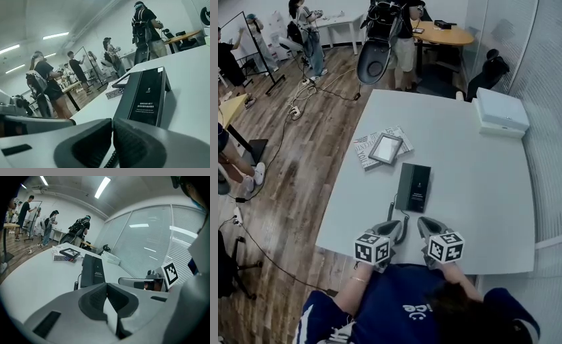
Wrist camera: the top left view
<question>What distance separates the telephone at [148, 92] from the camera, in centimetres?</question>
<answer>about 22 centimetres</answer>
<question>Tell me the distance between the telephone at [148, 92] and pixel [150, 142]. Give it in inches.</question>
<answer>about 7 inches</answer>
